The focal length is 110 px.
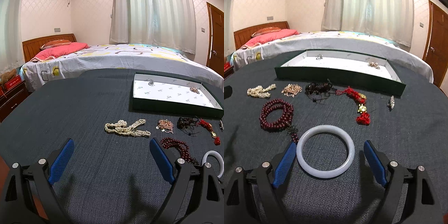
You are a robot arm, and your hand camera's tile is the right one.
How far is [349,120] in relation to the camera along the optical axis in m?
0.160

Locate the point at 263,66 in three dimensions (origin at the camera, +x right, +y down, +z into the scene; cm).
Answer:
(-31.4, -20.3, 35.0)

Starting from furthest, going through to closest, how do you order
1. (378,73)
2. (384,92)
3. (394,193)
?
(378,73) > (384,92) > (394,193)

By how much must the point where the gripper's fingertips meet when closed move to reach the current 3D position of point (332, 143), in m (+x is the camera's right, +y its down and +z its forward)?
(0.002, -0.001, 0.004)

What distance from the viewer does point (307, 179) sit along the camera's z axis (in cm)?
9.6

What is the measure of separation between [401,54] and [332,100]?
594mm

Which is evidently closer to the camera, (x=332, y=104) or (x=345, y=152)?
(x=345, y=152)

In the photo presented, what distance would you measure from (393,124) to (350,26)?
1994mm

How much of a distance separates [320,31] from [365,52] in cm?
174.0

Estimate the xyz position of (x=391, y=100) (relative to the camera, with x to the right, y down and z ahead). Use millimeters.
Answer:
(111, -25, 191)

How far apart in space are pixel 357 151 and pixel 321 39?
67.9 cm

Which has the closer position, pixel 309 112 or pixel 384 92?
pixel 309 112

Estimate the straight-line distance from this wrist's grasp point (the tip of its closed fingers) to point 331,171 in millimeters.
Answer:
37

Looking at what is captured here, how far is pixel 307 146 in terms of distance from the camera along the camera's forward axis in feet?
0.412

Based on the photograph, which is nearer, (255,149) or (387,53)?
(255,149)

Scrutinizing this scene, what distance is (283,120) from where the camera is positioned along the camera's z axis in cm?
14.4

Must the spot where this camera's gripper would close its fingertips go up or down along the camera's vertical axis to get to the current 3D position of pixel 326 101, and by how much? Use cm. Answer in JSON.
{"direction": "up", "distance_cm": 6.0}

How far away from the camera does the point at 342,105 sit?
0.183m

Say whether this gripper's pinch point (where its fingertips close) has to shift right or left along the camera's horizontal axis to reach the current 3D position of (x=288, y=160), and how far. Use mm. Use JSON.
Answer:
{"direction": "left", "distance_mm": 38}

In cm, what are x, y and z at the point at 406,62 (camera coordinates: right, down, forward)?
(43.6, -30.4, 48.7)

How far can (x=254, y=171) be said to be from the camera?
5.7 centimetres

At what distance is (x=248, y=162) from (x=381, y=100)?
0.833ft

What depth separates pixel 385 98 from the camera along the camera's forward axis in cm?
20.7

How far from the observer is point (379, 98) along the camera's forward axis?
0.205 m

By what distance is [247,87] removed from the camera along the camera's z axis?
229 millimetres

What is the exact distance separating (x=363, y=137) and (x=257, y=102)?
21.8 centimetres

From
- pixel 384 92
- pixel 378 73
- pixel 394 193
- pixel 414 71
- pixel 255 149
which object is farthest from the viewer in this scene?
pixel 414 71
